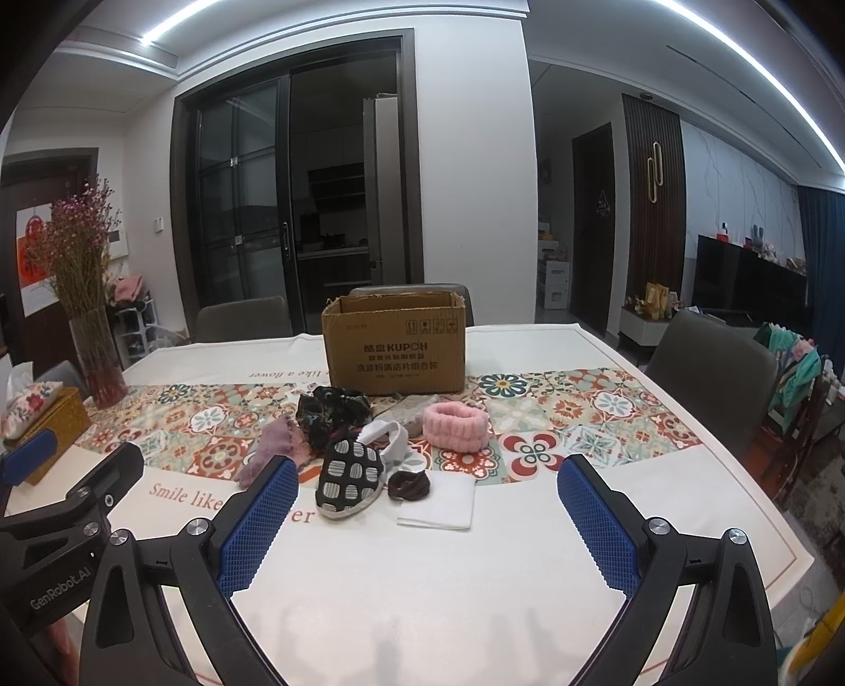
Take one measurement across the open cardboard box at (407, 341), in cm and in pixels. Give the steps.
Real span ≈ 23.2 cm
Opposite edges: (324, 341), (465, 341)
Apparent span = 465 − 324 = 141 px
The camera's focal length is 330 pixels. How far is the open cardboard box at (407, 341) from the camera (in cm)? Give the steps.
Distance = focal length × real span / apparent span = 330 × 23.2 / 141 = 54.3 cm
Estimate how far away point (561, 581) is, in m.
0.234
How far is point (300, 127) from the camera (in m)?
2.744
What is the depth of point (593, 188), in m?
2.692
